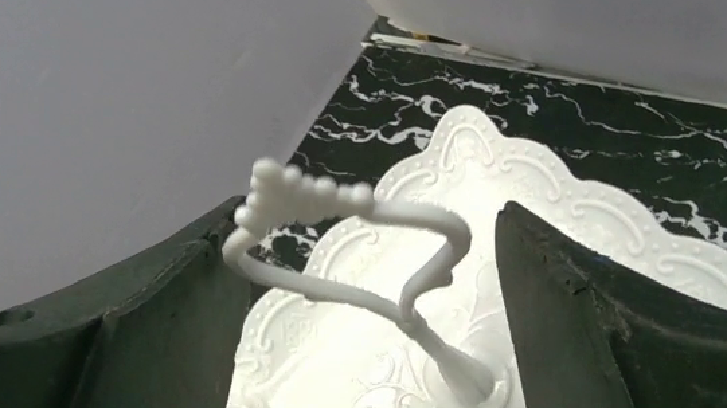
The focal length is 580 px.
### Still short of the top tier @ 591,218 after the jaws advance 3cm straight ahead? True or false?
False.

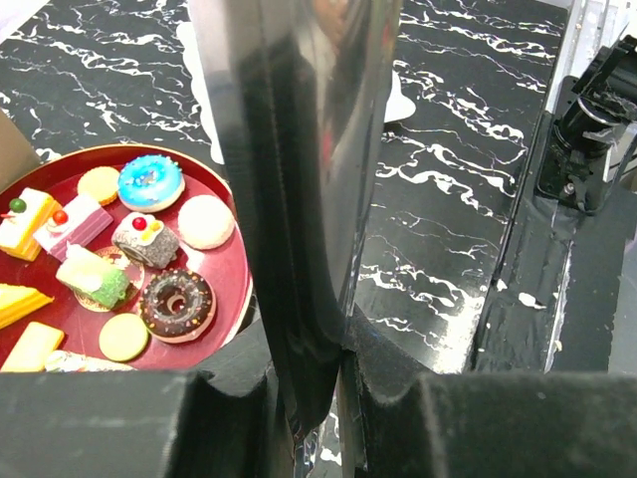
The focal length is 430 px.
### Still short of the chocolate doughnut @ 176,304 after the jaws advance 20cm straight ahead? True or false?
False.

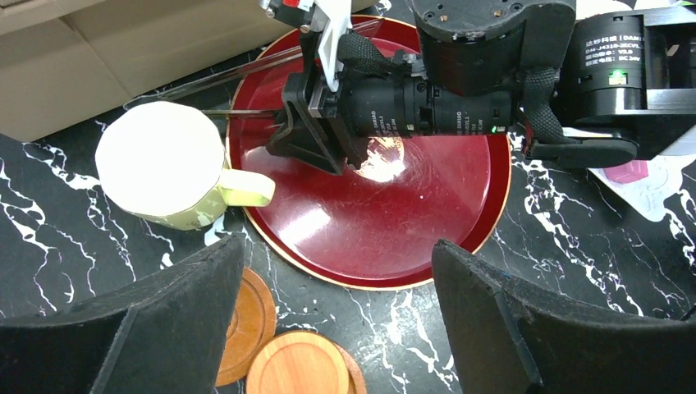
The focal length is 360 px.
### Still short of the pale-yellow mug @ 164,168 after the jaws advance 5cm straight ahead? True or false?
True.

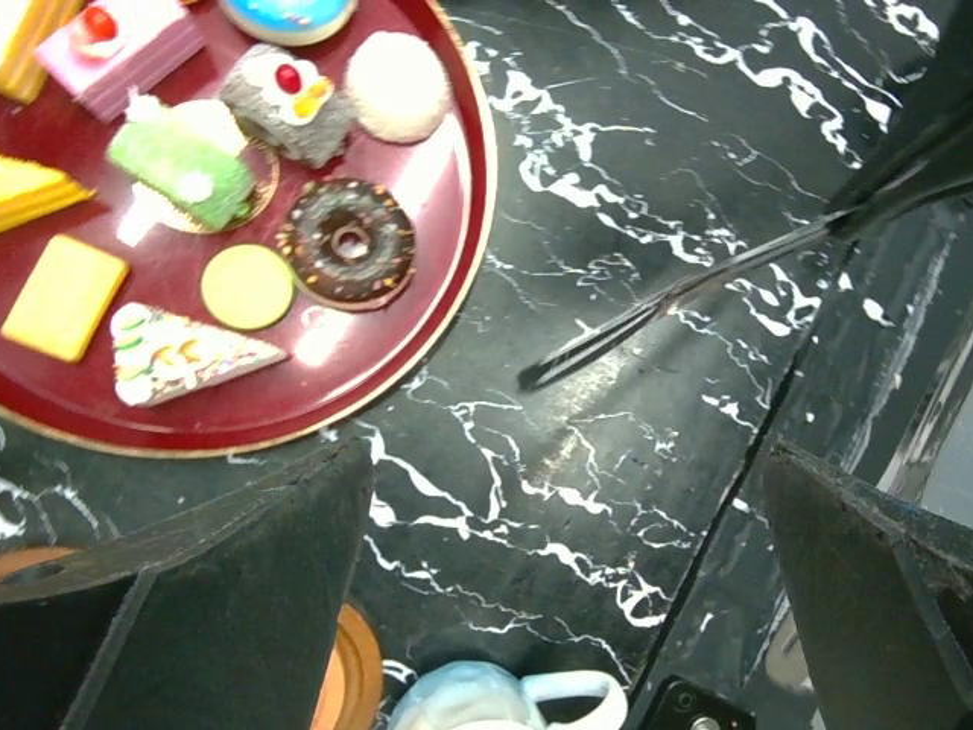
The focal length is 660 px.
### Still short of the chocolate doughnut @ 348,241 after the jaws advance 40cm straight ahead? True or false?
False.

